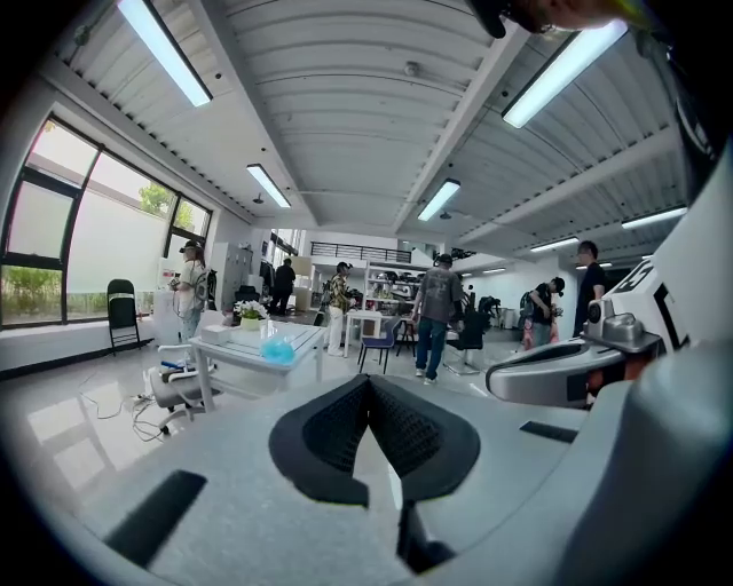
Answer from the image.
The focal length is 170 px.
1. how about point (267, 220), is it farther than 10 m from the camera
No
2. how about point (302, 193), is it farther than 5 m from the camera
No
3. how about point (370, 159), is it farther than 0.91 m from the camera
Yes
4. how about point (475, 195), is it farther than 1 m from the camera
Yes
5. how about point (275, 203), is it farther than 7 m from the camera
No
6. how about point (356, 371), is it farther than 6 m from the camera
No
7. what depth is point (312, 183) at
Approximately 2.68 m
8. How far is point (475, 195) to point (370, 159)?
Approximately 1.88 m
